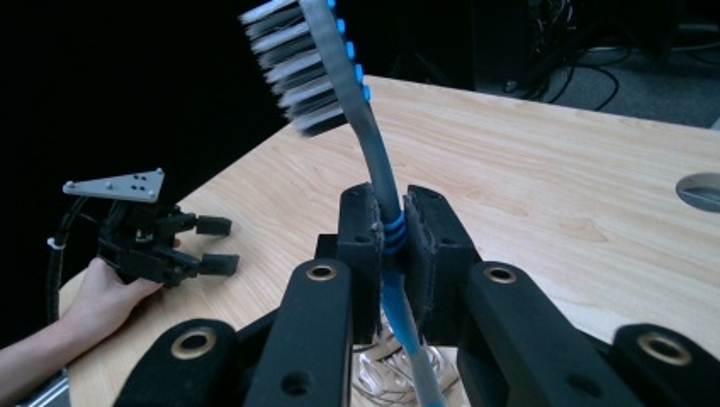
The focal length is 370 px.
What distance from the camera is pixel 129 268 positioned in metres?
0.36

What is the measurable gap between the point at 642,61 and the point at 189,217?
183.1 centimetres

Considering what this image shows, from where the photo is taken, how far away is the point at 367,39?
1.42 m

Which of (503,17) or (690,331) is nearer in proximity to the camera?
(690,331)

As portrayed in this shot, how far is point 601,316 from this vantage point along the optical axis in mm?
262

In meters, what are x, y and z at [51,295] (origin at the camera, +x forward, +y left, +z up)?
(0.430, 0.361, -0.109)

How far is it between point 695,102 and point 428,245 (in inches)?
65.65

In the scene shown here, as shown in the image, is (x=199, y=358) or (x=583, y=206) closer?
(x=199, y=358)

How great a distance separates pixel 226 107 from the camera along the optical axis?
98.7cm

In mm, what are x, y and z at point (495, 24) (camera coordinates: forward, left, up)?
(1295, -479, 631)

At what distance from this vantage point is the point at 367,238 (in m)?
0.08

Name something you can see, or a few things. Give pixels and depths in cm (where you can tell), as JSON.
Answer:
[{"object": "grey grommet", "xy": [700, 189], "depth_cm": 32.6}, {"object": "tabletop", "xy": [545, 189], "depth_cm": 36.2}, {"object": "glass mug", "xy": [399, 375]}, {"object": "toothbrush", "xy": [386, 199], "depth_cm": 9.2}]

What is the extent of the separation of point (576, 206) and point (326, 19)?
1.106 ft

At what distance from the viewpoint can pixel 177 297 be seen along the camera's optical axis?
41.5cm

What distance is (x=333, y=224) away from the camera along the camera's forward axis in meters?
0.42

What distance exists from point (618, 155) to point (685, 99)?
130.6 centimetres

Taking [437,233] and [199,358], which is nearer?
[199,358]

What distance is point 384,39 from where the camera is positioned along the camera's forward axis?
1.46 metres
